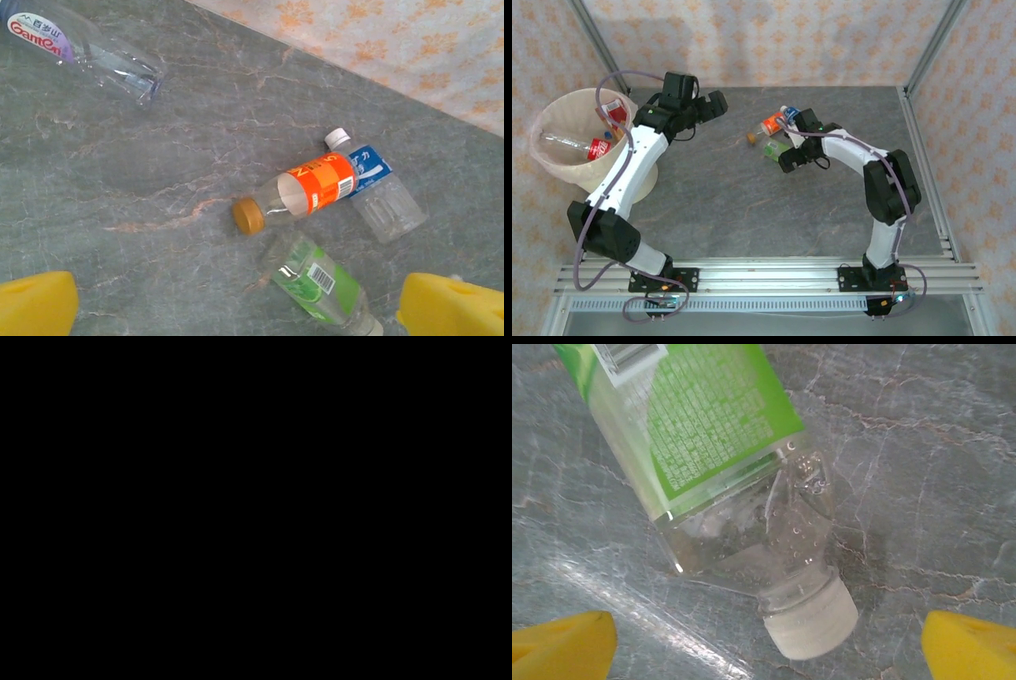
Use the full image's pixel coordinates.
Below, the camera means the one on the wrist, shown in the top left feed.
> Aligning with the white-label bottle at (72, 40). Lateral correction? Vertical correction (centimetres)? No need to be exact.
Left 16cm, up 4cm.
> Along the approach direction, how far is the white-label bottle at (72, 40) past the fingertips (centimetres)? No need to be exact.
26cm.
